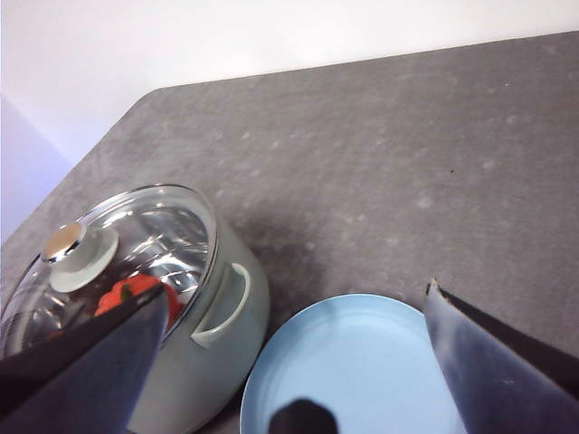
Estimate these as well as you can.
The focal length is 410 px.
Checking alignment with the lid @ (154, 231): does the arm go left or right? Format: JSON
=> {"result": "left"}
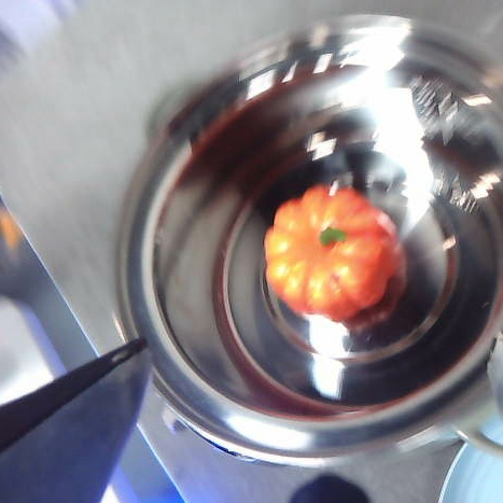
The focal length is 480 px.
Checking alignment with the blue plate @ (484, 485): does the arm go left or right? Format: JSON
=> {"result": "right"}
